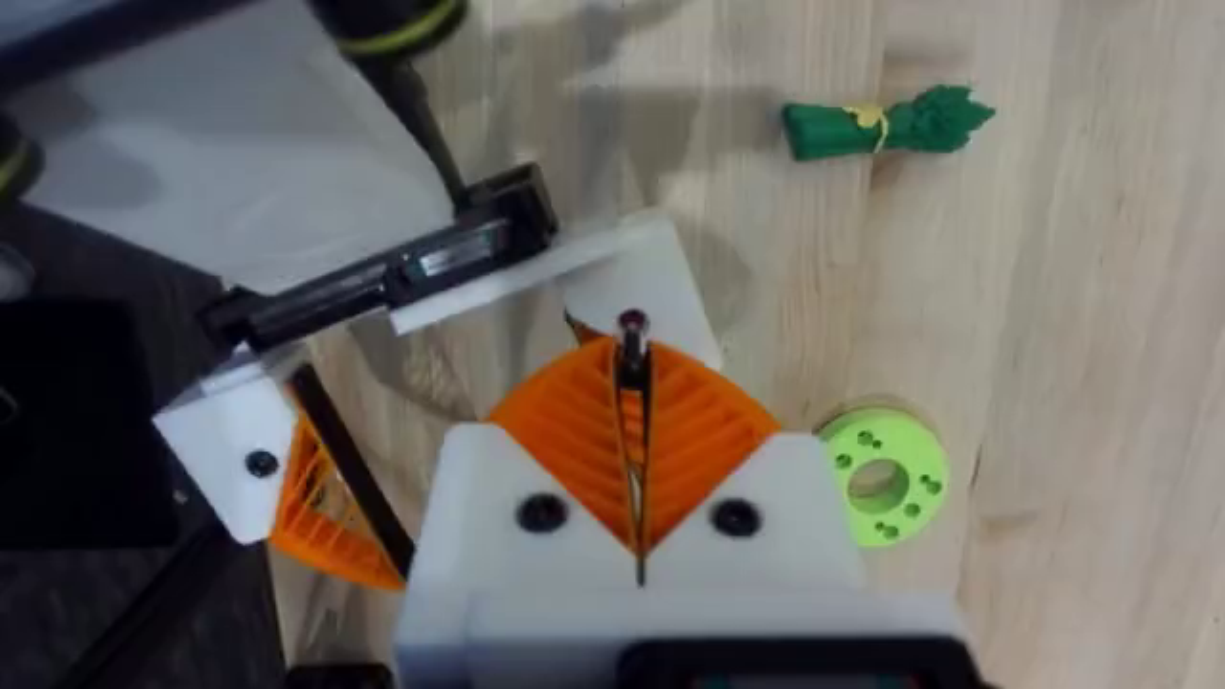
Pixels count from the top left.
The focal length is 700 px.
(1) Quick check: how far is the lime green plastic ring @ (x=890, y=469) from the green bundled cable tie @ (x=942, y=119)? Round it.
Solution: 0.21 metres.
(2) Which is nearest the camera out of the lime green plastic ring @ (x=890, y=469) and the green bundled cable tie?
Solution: The green bundled cable tie.
